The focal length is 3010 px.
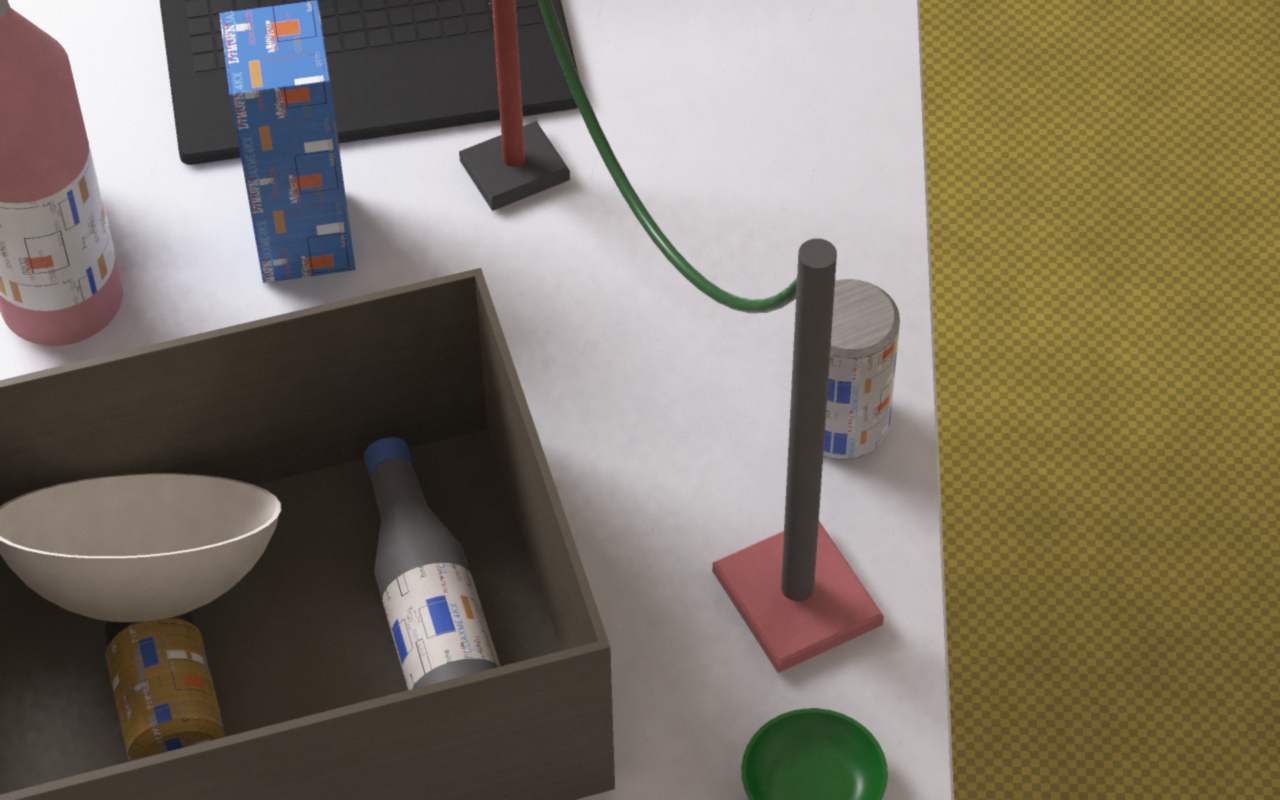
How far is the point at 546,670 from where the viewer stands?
1.767m

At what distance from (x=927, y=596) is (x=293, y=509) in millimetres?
430

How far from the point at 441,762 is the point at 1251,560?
1216 mm

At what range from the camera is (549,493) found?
1833 millimetres

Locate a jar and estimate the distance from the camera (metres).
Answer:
(162, 685), 1.877 metres

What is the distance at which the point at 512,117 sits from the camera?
7.061 ft

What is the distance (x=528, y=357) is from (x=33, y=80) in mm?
399

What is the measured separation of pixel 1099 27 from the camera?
322.2 cm

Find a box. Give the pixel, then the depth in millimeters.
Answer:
[288,140], 2036 millimeters

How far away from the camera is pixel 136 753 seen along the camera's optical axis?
187.3 centimetres

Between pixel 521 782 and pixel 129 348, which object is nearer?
pixel 521 782

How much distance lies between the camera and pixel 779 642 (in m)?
1.950

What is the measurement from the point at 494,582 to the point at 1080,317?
1146 millimetres

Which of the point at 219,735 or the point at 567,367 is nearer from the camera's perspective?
the point at 219,735

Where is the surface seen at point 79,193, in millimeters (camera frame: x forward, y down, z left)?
(2020, -139, 376)

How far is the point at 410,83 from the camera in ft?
7.380

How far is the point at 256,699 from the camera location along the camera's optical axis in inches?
76.46

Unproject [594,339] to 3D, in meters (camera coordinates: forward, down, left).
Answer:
(2.119, -0.043, 0.032)

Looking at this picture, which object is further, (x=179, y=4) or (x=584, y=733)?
(x=179, y=4)
